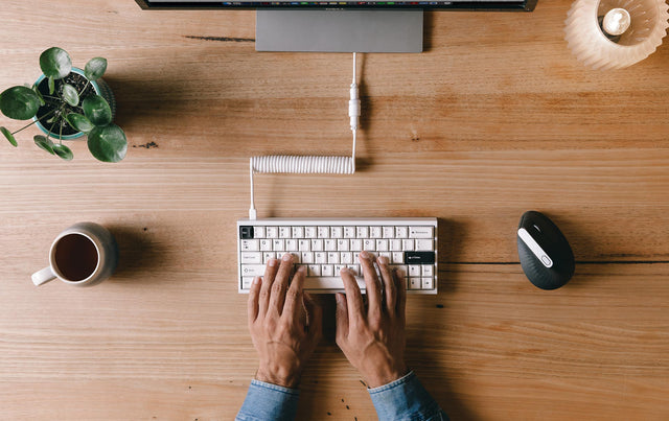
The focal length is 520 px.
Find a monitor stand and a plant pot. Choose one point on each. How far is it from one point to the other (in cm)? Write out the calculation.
Monitor stand: pixel (339, 30), depth: about 76.4 cm
Plant pot: pixel (78, 85), depth: about 74.3 cm
Difference in the image plane: about 37.9 cm
Depth difference = 76.4 - 74.3 = 2.1 cm
Total distance = sqrt(difference in the image plane^2 + depth difference^2) = sqrt(37.9^2 + 2.1^2) = 38.0 cm
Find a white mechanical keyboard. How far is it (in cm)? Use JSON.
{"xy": [340, 249], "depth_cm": 78.2}
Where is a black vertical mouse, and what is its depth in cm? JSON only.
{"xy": [544, 252], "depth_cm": 75.3}
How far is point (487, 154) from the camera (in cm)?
79.4
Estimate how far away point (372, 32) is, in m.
0.763
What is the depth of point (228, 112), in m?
0.796
